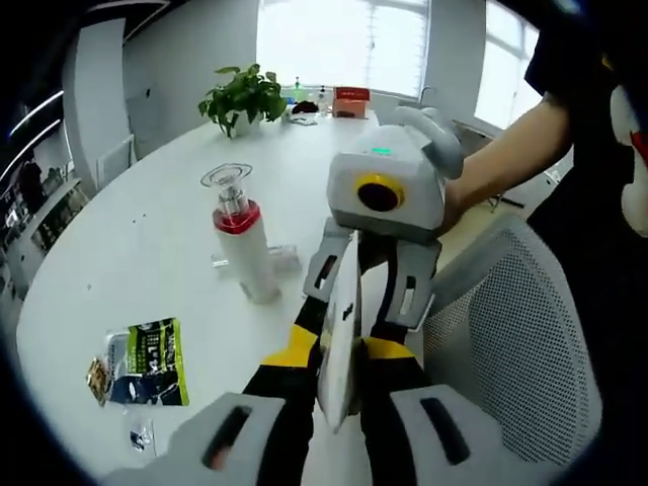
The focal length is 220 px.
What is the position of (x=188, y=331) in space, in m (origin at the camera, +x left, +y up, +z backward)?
(0.179, -0.113, -0.213)

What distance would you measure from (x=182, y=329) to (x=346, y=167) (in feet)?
0.89

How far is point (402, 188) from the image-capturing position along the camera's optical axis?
105mm

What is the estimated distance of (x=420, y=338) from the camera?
228 mm

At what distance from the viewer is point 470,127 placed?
1.73 m

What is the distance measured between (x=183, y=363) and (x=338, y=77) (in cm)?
247.1

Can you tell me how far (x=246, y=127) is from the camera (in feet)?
2.58

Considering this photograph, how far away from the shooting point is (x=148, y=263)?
0.28 metres

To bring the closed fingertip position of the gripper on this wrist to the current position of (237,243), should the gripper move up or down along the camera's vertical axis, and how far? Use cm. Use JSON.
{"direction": "up", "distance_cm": 5.0}

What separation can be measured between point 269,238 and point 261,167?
11.79 inches

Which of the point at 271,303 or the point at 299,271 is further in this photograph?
the point at 299,271

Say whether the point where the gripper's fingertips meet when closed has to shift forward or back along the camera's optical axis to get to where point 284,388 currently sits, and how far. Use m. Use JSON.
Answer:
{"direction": "back", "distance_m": 0.056}

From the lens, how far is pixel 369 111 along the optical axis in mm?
1440

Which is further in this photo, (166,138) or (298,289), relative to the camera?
(166,138)

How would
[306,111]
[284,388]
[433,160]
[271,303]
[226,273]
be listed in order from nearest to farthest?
[284,388] < [433,160] < [271,303] < [226,273] < [306,111]

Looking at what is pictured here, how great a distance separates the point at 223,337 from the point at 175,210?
0.34 metres

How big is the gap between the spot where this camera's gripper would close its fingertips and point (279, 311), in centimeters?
14.4

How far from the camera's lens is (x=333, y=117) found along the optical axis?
3.714 ft

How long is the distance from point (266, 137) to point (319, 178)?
1.499 ft

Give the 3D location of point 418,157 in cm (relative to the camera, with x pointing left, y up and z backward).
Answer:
(-4.6, 4.3, -9.6)

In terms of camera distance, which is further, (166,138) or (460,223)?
(166,138)

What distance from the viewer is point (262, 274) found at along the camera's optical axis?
224 millimetres

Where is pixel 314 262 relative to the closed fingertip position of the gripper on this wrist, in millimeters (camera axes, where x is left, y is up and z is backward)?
(8, 36, -33)

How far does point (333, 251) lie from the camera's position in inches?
6.18

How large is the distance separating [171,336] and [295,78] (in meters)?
2.47

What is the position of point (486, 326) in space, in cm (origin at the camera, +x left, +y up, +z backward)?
(-18.4, -9.8, -18.6)

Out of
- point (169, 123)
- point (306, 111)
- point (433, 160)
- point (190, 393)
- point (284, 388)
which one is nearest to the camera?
point (284, 388)
